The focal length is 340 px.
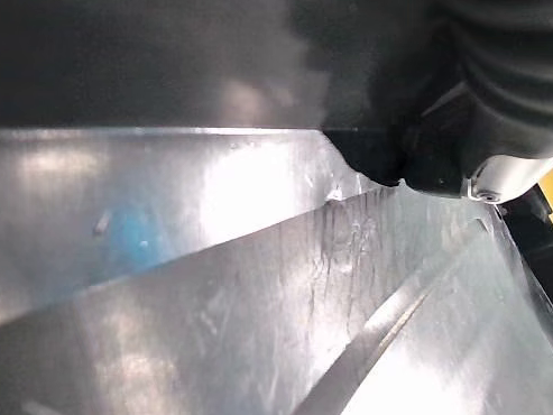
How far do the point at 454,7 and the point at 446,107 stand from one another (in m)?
0.027

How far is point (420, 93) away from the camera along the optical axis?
59 millimetres

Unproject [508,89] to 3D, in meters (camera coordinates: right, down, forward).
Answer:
(0.033, -0.017, 0.046)

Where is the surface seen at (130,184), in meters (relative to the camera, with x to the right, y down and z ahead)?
(-0.015, -0.002, 0.036)

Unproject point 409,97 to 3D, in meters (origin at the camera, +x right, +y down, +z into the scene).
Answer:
(0.024, -0.020, 0.059)

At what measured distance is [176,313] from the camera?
1.45 inches

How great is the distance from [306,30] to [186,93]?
0.054ft

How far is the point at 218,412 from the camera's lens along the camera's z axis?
36mm

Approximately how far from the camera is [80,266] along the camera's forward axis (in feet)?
0.106

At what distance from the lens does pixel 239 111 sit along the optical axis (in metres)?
0.047

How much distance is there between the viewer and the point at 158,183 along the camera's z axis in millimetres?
38

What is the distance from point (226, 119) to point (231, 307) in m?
0.025

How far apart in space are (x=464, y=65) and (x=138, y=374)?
0.185 feet

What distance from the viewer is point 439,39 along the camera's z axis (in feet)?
0.153

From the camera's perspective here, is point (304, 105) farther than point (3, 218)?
Yes

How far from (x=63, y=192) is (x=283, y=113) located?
0.031 m

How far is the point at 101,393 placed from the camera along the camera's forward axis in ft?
0.100

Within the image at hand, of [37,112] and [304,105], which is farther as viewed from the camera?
[304,105]

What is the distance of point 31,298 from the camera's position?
3.0 centimetres
